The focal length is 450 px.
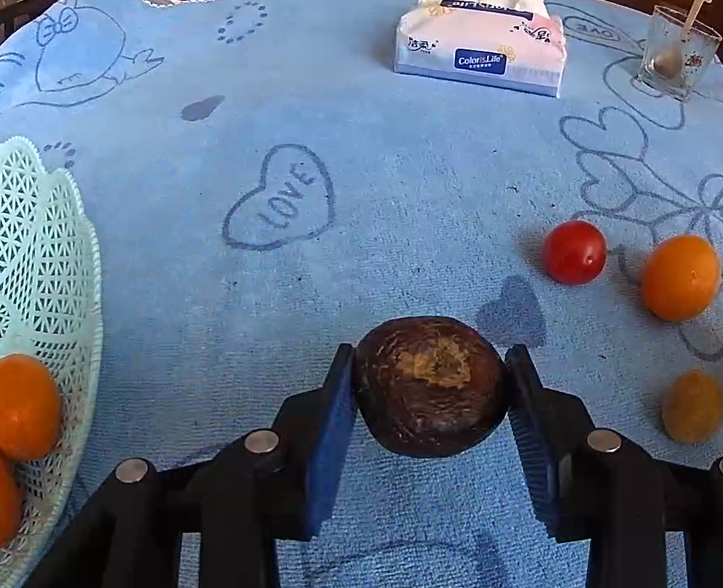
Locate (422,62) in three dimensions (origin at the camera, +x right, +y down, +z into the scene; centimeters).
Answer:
(4.1, -16.8, 29.4)

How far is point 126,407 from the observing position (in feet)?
0.51

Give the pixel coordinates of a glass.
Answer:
[678, 54]

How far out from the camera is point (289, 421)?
0.296 ft

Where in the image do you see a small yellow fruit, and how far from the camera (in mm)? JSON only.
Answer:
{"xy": [694, 406], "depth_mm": 125}

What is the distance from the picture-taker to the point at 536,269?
0.631ft

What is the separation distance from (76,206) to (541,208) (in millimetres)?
221

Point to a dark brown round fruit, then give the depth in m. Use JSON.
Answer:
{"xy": [431, 384], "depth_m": 0.104}

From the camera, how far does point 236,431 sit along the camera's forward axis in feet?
0.50

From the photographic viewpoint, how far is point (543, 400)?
0.09 meters

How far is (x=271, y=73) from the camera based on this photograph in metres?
0.31

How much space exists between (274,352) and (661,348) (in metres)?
0.16

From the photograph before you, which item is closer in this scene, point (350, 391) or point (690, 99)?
point (350, 391)

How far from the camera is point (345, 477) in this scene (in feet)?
0.46

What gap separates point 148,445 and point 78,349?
0.146 ft

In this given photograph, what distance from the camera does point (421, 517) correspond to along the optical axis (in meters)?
0.13

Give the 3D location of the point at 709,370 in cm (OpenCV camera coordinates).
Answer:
(15.0, 3.9, 15.1)

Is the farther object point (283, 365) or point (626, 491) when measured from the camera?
point (283, 365)

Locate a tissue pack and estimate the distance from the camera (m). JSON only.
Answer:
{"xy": [482, 46], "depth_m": 0.272}

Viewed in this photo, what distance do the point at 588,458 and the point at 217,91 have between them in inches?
12.92

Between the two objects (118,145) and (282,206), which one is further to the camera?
(118,145)
